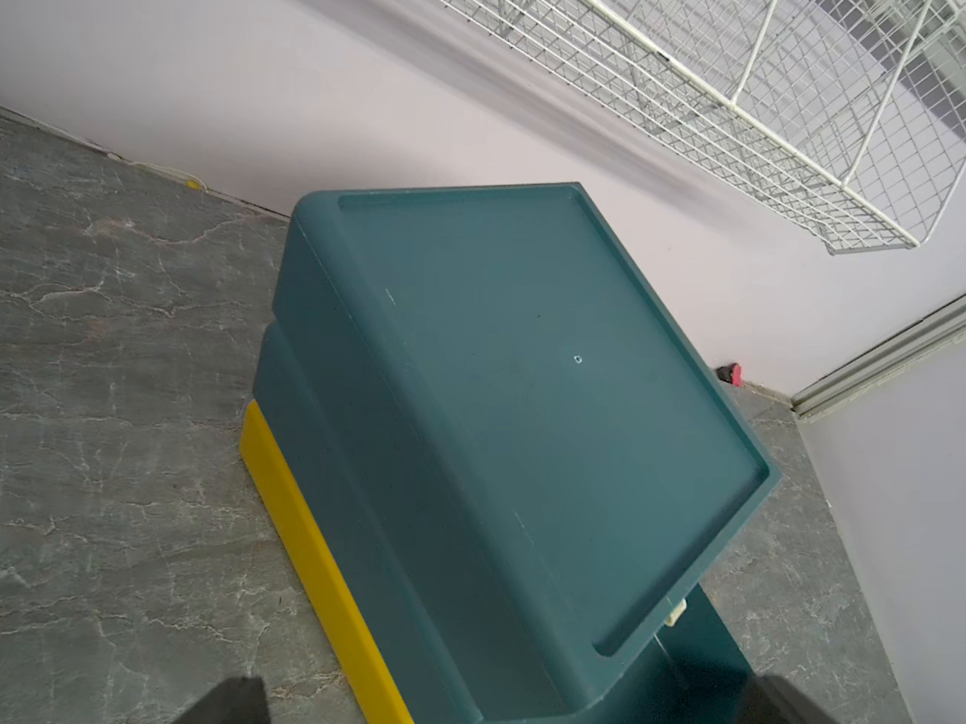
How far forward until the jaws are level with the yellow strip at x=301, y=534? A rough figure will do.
Around 18 cm
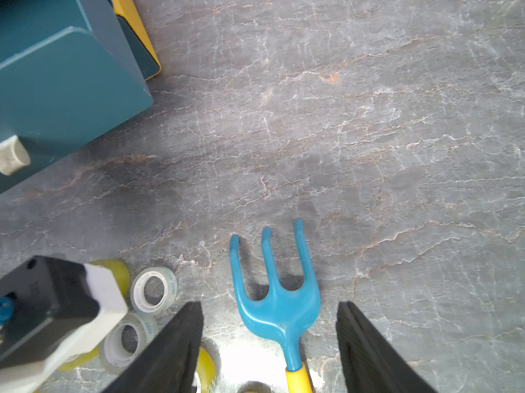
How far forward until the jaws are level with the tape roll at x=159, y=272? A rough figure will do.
Around 10 cm
